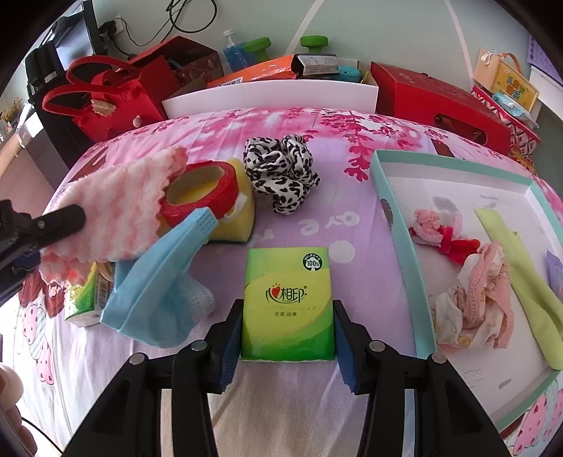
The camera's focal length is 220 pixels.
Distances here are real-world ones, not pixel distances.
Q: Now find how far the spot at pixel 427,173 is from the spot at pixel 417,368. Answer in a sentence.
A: As the crow flies, the spot at pixel 417,368 to the spot at pixel 427,173 is 0.187 metres.
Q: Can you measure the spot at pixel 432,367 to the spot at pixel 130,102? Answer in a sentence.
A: The actual distance between the spot at pixel 432,367 and the spot at pixel 130,102 is close to 0.559 metres.
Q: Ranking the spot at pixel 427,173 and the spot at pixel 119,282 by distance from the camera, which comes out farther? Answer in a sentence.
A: Of the spot at pixel 427,173 and the spot at pixel 119,282, the one with the larger depth is the spot at pixel 427,173.
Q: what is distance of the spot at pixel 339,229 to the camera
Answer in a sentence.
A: The spot at pixel 339,229 appears at a camera distance of 0.156 metres.
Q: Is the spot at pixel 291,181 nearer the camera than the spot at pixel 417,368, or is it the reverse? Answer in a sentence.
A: In this photo, of the spot at pixel 291,181 and the spot at pixel 417,368, the one closer to the camera is the spot at pixel 417,368.
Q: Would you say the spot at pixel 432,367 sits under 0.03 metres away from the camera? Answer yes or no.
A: no
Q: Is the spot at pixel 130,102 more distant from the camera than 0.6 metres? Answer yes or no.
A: no
